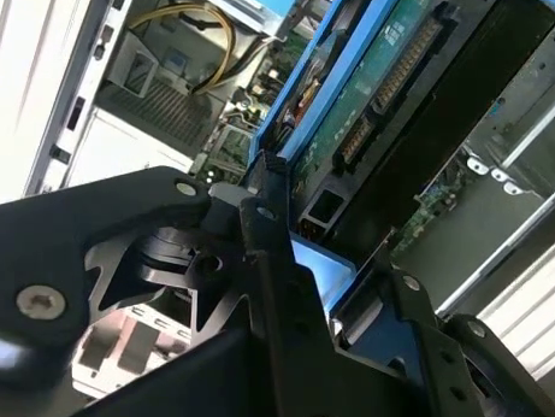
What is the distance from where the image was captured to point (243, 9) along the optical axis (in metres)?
0.30

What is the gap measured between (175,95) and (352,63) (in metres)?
0.32

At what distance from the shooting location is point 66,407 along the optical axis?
0.211ft

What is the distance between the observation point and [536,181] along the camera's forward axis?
36.9 centimetres

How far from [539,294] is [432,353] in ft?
1.89

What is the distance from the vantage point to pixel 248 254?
9.8 centimetres

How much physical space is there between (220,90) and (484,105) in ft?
1.28

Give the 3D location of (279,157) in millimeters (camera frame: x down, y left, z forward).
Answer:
(-17, -1, 160)

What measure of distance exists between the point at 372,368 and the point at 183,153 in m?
0.29

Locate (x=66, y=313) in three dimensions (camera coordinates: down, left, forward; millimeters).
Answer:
(15, 30, 68)

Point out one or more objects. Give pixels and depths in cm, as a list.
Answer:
- disk (381,101): 12.0 cm

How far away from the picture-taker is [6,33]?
0.48 metres

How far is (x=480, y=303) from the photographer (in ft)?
1.24

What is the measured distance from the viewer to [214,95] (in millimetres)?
481

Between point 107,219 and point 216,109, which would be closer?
point 107,219

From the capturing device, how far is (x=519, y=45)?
0.356ft

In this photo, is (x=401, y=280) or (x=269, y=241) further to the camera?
(x=401, y=280)
